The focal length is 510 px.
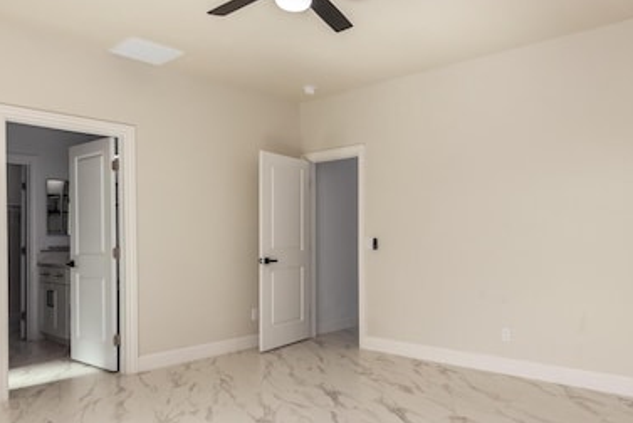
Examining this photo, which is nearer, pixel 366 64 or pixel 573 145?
pixel 573 145

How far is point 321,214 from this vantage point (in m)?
5.93

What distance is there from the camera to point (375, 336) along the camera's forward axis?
16.1 ft

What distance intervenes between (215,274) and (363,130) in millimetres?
2019

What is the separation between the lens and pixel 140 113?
182 inches

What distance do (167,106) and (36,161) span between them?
2.35 meters

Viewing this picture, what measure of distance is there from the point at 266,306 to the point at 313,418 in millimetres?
2040

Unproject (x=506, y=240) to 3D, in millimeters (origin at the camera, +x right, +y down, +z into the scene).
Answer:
(1559, 240, 3949)

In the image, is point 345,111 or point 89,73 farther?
point 345,111

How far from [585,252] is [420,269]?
4.94 ft

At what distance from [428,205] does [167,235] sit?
2.35 meters

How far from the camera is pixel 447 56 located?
418 cm

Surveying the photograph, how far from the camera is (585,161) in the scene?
3516 mm

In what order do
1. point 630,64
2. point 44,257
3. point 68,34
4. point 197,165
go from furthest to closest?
1. point 44,257
2. point 197,165
3. point 68,34
4. point 630,64

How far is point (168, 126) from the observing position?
479 cm

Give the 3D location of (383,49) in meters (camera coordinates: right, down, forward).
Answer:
(0.56, -1.28, 4.08)

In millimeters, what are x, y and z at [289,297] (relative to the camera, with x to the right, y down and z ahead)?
(-253, 912, 5342)

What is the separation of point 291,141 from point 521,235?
2.80m

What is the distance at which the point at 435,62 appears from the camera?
435cm

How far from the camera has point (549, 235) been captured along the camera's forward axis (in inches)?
145

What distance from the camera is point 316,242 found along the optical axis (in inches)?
229

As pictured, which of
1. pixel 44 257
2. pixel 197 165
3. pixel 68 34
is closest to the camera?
pixel 68 34

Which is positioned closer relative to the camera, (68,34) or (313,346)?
(68,34)
